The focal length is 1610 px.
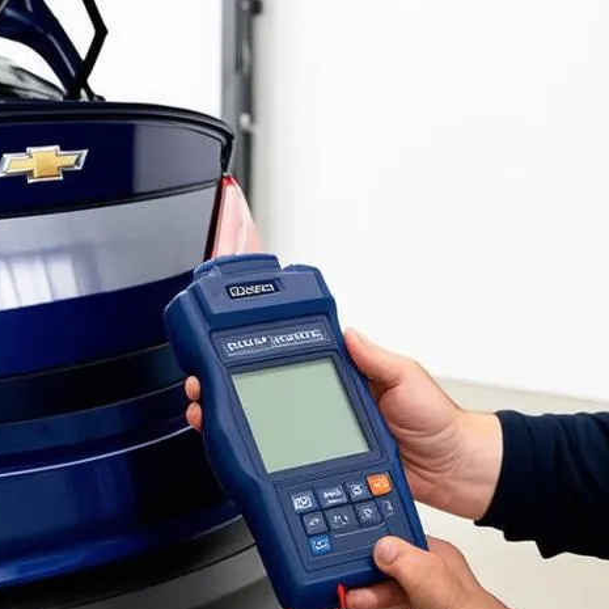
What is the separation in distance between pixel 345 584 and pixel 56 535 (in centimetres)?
50

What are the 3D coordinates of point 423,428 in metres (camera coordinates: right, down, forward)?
(0.13, 0.13, 1.71)

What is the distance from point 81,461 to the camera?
1.86m

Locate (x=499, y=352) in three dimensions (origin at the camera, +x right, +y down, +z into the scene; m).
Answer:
(0.63, 0.16, 5.26)

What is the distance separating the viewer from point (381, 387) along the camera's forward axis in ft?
5.61

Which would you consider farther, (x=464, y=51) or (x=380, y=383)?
(x=464, y=51)

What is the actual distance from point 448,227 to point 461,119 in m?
0.35

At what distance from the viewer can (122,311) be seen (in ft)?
6.52

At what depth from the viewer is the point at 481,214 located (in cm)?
528

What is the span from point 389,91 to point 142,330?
3.67 m

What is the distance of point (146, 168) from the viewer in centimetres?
207

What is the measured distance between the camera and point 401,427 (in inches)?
67.9

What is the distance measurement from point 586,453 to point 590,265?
132 inches

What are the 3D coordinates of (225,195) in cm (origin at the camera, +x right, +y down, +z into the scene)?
(-11, -15, 224)

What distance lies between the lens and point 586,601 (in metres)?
3.49

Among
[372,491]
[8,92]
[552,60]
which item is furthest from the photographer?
[552,60]

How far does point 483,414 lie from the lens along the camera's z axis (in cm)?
176

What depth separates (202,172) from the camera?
219 centimetres

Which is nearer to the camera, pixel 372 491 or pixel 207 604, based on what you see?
pixel 372 491

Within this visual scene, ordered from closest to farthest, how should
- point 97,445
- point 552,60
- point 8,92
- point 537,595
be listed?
point 97,445
point 8,92
point 537,595
point 552,60

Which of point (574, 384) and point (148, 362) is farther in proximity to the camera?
point (574, 384)

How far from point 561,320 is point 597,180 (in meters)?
0.45

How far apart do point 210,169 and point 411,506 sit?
0.81 metres
